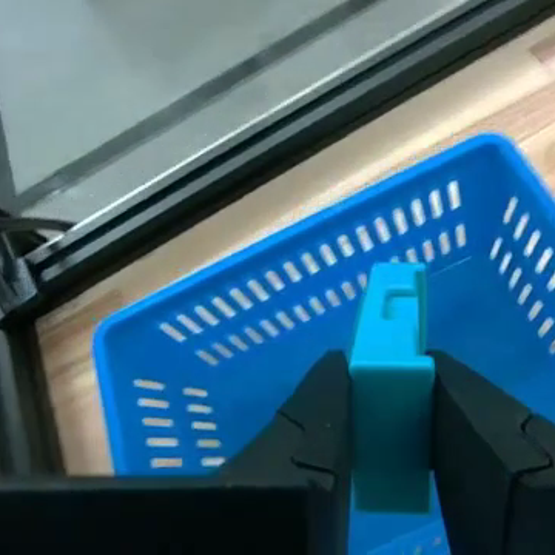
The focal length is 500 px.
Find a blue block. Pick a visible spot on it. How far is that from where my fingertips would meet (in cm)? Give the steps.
Where the fingertips would meet: pixel (393, 369), depth ≈ 11.0 cm
Blue block: pixel (392, 369), depth ≈ 8.7 cm
Forward = object depth - fingertip depth = 8.7 - 11.0 = -2.3 cm
Right of the fingertips ≈ -0.2 cm
Down from the fingertips ≈ -0.4 cm
Straight-line distance = sqrt(forward^2 + right^2 + down^2) = sqrt((-2.3)^2 + (-0.2)^2 + (-0.4)^2) = 2.3 cm
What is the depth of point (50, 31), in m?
1.474
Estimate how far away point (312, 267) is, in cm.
17.6
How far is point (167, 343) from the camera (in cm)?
17.7
